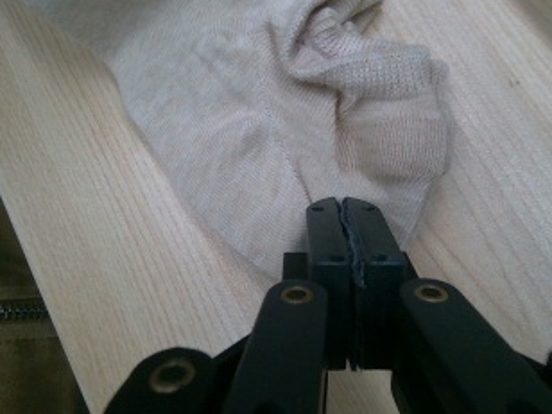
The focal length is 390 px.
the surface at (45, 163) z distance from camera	0.138 m
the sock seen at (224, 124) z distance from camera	0.122 m
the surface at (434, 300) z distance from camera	0.057 m
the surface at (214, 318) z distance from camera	0.117 m
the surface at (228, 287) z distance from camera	0.117 m
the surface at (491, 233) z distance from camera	0.104 m
